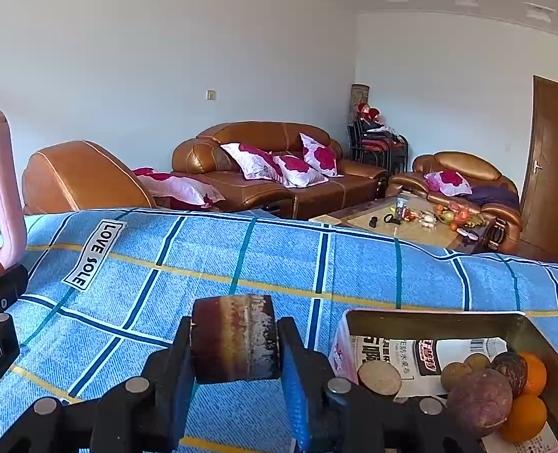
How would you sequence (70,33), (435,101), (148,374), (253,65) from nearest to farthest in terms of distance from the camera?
(148,374), (70,33), (253,65), (435,101)

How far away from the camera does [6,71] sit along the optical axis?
1.227m

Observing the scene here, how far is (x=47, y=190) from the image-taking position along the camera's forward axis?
96.8 centimetres

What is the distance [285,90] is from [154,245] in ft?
10.753

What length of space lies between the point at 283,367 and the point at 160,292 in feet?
0.681

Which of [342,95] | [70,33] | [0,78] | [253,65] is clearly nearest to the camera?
[0,78]

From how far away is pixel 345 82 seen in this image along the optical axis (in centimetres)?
401.7

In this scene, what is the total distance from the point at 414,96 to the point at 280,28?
2.048 meters

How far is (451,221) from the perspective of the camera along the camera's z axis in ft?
5.586

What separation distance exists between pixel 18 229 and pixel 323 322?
29.5cm

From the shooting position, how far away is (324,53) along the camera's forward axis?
355.5 centimetres

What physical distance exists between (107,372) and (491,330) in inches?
13.43

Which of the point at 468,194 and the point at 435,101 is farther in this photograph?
the point at 435,101

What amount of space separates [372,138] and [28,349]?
4.009 m

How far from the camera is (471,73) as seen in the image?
3.152m

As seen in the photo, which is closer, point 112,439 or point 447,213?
point 112,439

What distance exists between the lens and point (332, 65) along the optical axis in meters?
3.718

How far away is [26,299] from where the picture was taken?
23.3 centimetres

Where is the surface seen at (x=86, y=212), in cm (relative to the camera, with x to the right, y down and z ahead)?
(-24.6, -2.2, 34.4)

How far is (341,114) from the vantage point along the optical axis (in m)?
4.094

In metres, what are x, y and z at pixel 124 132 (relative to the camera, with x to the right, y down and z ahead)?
(-1.139, -0.735, 2.056)

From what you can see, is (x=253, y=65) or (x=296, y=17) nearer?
(x=253, y=65)

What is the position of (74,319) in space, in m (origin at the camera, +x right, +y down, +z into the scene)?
(-0.182, 0.083, 0.226)
